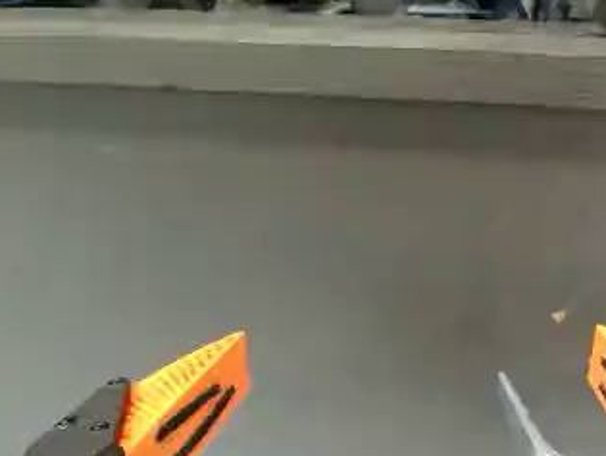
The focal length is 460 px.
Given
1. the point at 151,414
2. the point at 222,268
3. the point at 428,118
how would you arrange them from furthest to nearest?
the point at 222,268, the point at 428,118, the point at 151,414

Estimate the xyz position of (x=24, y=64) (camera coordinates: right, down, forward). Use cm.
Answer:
(-11.5, -6.9, 22.6)

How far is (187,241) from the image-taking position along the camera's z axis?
263 mm

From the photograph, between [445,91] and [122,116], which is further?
[122,116]

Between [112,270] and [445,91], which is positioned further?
[112,270]

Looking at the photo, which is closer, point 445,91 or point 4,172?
point 445,91

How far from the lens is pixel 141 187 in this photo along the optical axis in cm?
25.4

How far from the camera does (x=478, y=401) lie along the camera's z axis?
0.258 m

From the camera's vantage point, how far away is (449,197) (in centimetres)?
19.9

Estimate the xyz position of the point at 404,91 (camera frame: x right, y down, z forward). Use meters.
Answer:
(0.039, -0.052, 0.171)

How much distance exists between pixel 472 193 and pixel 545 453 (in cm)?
12.0

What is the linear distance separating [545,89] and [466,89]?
0.028m

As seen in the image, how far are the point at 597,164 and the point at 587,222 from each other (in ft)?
0.091

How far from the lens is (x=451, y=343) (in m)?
0.242

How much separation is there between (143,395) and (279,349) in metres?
0.145

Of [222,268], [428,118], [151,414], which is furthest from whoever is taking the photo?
[222,268]

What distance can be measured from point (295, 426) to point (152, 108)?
0.221 m

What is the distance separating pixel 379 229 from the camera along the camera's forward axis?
219 mm

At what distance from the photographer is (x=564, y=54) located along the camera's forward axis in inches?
5.66

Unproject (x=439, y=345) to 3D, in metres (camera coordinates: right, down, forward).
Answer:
(0.076, 0.066, 0.245)

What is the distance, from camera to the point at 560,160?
173mm

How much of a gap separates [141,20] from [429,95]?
12.5cm

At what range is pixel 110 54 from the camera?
0.683 ft
